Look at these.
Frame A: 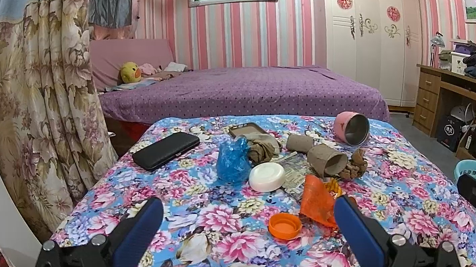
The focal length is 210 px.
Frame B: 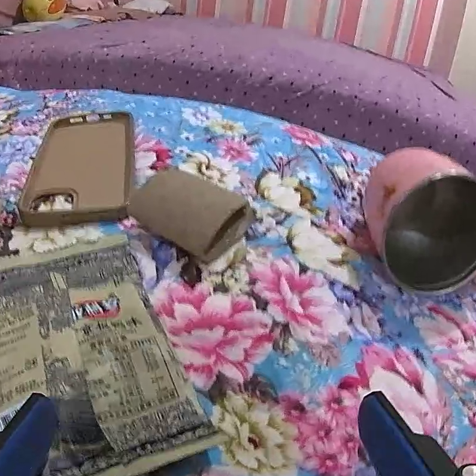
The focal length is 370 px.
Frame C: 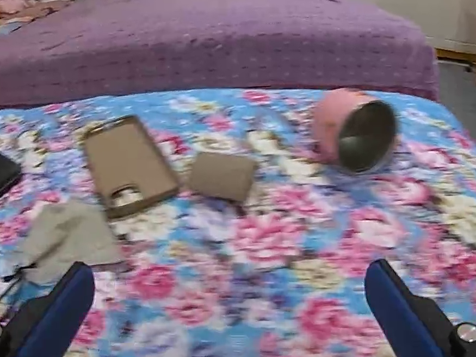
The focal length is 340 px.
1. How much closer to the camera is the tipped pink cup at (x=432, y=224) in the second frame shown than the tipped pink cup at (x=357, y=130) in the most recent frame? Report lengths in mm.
138
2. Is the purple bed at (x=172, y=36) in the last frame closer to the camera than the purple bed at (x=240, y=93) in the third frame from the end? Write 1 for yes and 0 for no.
1
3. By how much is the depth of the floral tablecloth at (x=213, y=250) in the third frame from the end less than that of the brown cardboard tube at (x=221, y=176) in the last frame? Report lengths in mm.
74
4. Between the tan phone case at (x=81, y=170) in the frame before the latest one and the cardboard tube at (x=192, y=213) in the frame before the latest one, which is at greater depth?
tan phone case
